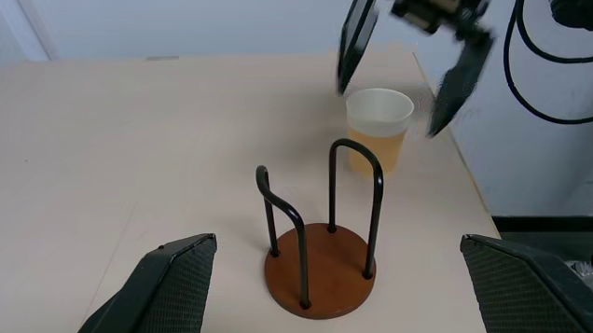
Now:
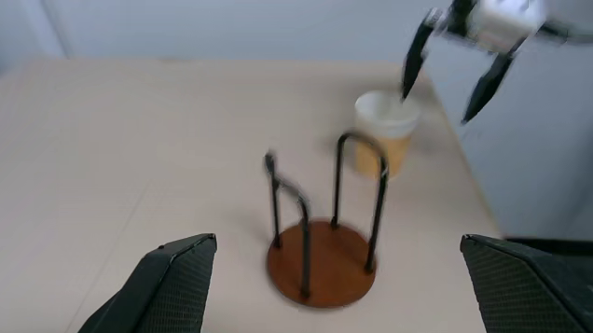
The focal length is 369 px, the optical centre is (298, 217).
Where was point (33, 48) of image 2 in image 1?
[14, 52]
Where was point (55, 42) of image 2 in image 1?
[37, 45]
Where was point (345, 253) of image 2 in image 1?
[343, 258]
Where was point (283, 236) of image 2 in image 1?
[280, 243]
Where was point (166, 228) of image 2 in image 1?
[161, 240]
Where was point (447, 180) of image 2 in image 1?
[443, 175]
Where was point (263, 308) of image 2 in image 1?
[263, 319]
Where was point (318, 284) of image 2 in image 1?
[317, 292]
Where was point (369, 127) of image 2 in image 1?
[362, 127]
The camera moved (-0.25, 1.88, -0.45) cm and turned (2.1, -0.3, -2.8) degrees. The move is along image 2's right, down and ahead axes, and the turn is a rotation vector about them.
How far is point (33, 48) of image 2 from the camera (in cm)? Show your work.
Same point in image 1: (14, 52)
Lens distortion: small
With the camera's turn undone = (14, 52) rotated by (-2.1, 0.3, 2.8) degrees = (29, 55)
Shift in y = 55 − 48 = 7 px, too small to triangulate
Depth by eye ≈ 79.0 cm
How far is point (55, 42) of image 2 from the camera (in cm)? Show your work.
Same point in image 1: (37, 45)
Lens distortion: small
With the camera's turn undone = (37, 45) rotated by (-2.1, 0.3, 2.8) degrees = (52, 50)
Shift in y = 50 − 42 = 8 px, too small to triangulate
Depth by eye ≈ 79.7 cm
